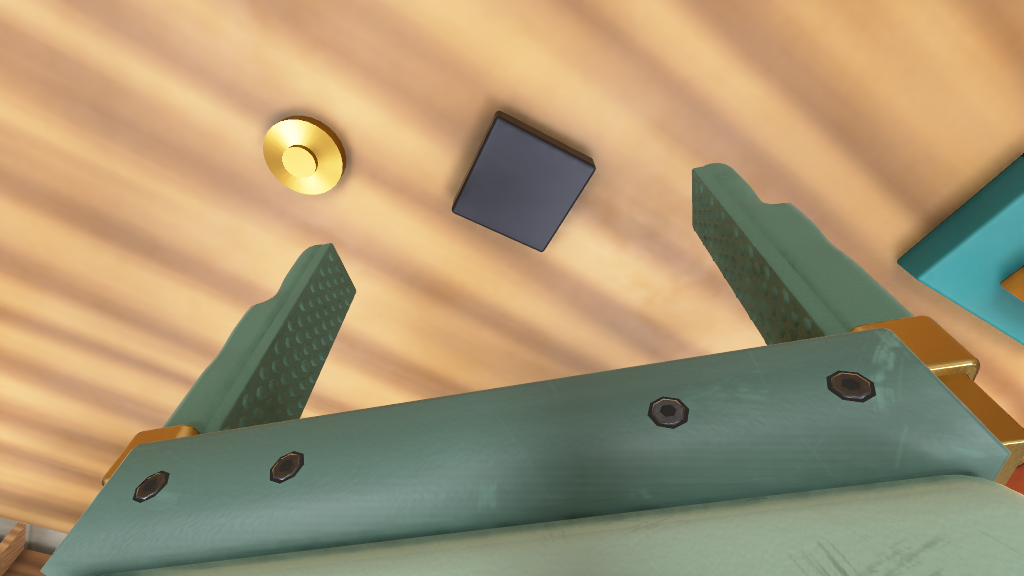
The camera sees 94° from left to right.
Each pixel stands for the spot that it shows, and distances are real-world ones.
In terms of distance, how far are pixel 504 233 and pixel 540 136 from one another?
4.8 centimetres

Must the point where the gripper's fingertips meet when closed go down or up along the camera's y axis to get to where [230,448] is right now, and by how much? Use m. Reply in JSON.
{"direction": "down", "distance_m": 0.040}

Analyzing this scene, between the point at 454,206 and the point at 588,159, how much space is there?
0.208 feet

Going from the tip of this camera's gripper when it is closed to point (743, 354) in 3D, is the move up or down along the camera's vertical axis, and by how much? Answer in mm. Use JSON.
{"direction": "down", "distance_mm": 26}

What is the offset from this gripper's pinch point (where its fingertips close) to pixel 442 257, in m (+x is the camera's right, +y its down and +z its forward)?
(-0.035, 0.001, 0.097)

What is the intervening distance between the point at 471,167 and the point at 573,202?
0.048 meters

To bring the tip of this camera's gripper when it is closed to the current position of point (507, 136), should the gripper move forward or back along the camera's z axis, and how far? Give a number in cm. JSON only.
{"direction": "forward", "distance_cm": 4.9}

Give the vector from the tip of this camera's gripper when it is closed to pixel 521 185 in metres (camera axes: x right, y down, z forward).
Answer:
(0.005, -0.028, 0.061)

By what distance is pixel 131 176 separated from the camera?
0.734 feet

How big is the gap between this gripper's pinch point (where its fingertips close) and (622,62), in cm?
9.7

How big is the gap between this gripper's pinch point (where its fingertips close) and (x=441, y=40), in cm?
9.4

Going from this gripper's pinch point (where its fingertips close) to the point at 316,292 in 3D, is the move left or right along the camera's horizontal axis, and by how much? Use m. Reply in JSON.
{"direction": "left", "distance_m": 0.056}

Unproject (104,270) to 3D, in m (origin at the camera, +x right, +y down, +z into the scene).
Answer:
(-0.214, -0.009, 0.254)

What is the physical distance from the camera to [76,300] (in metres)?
0.265

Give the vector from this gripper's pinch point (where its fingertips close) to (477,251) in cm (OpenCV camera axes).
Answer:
(-1.7, -0.2, 9.5)

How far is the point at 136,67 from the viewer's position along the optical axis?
0.197 meters

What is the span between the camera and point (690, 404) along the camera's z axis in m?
0.059

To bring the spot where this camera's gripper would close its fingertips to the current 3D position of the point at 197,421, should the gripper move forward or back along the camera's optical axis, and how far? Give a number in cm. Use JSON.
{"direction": "back", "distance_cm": 5.6}

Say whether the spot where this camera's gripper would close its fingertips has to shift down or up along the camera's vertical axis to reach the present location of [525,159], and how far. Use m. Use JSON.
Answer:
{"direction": "up", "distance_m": 0.038}

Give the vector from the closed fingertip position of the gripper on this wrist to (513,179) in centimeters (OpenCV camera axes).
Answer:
(0.1, -3.1, 6.0)
